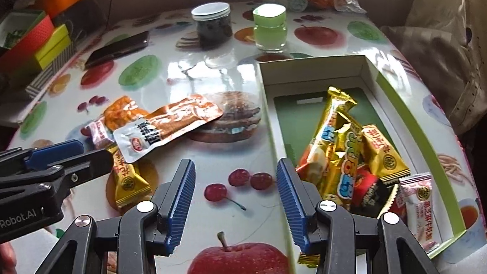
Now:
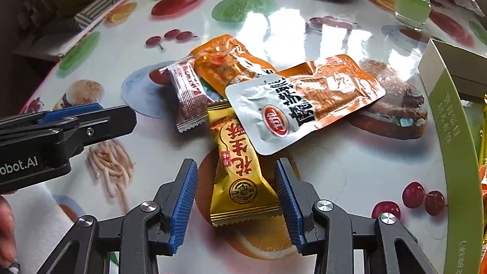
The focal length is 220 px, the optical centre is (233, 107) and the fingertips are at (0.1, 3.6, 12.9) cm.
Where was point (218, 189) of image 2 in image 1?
[117, 186]
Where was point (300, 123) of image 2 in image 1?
[150, 143]
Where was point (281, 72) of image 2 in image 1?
[148, 116]
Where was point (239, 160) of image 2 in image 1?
[122, 168]
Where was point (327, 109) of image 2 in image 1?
[169, 133]
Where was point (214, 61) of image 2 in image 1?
[115, 116]
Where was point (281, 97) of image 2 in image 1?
[142, 131]
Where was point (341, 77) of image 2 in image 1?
[185, 111]
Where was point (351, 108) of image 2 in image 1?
[186, 129]
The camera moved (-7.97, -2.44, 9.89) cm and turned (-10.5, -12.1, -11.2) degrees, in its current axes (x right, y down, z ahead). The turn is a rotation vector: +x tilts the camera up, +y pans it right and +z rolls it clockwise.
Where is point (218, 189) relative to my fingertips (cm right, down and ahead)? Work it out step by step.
Match in image 1: (117, 186)
Lens distortion: too large to triangulate
Estimated depth ≈ 11.2 cm
Right of the camera ≈ -0.8 cm
Down from the camera ≈ 4.4 cm
Offset = (right, down, depth) − fingertips = (-0.8, 4.4, 11.2) − (0.1, 3.6, 12.9) = (-0.9, 0.8, -1.7) cm
Between the fingers? yes
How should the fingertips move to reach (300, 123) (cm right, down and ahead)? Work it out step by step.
Match in image 1: (150, 143)
Lens distortion: too large to triangulate
Estimated depth ≈ 12.8 cm
Right of the camera = (x − centre x) × depth ÷ focal length = (300 − 233) × 12.8 ÷ 220 = 3.9 cm
Down from the camera = (y − centre y) × depth ÷ focal length = (123 − 107) × 12.8 ÷ 220 = 0.9 cm
Offset = (right, down, depth) − fingertips = (3.9, 0.9, 12.8) − (0.1, 3.6, 12.9) = (3.8, -2.7, -0.1) cm
Between the fingers? no
